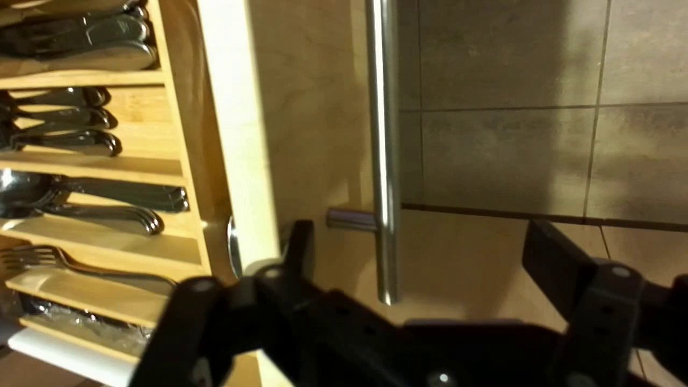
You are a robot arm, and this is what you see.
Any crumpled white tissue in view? no
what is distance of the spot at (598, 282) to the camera Looks like 107 millimeters.
